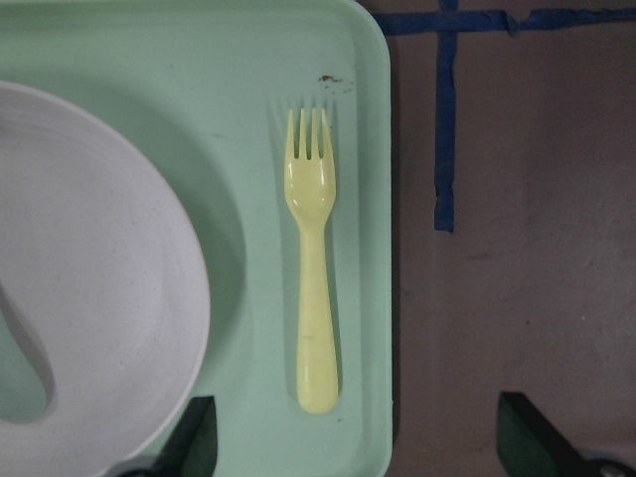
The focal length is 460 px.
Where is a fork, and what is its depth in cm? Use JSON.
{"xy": [313, 288], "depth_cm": 23.9}
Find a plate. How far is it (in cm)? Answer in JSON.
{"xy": [98, 278], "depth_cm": 23.3}
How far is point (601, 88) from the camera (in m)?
0.233
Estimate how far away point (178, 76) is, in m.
0.221
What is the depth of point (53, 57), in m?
0.215
